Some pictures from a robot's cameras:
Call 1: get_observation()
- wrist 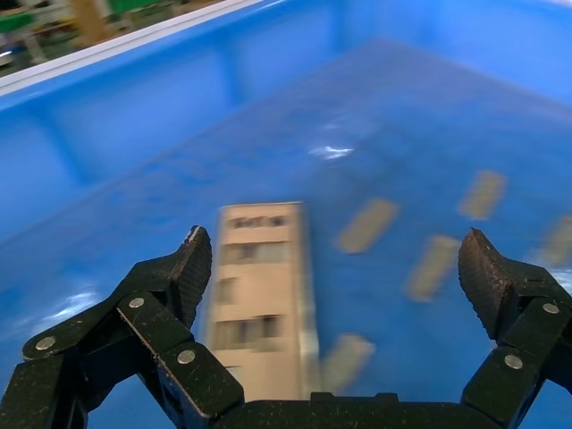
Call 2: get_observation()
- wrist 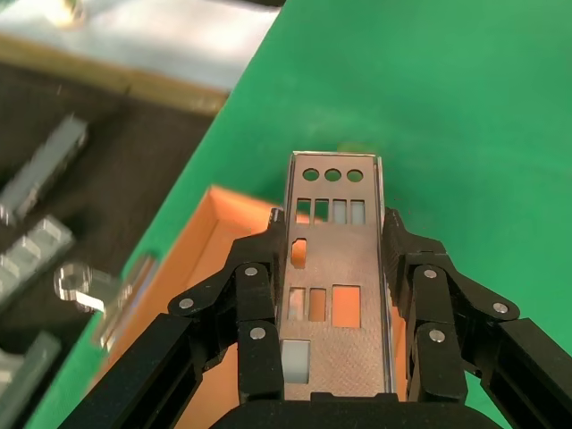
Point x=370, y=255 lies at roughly 6 inches from the camera.
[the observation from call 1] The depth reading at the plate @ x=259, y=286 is 7 inches.
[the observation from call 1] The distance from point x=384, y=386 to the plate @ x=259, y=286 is 3 inches.
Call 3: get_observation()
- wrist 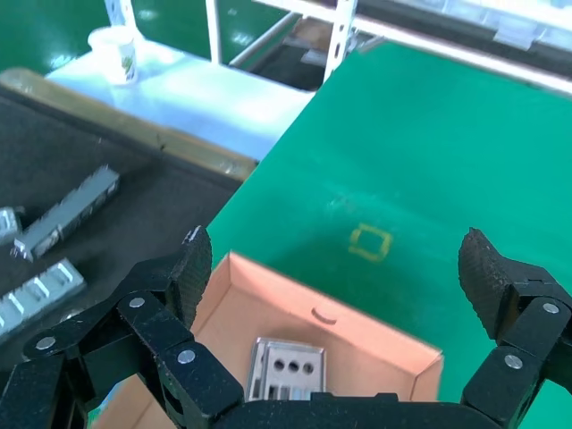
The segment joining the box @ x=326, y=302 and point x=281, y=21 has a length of 57 inches.
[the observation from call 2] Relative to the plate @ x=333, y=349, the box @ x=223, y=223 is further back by 8 inches.
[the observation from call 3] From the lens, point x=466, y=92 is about 23 inches away.
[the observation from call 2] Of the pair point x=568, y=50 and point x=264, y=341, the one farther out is point x=568, y=50.
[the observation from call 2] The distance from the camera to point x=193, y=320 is 4 inches.
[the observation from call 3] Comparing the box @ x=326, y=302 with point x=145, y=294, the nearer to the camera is point x=145, y=294.
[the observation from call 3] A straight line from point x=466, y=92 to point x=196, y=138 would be 16 inches long.
